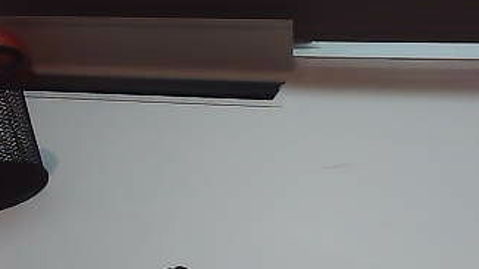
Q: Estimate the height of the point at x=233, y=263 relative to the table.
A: 0 mm.
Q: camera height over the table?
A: 230 mm.
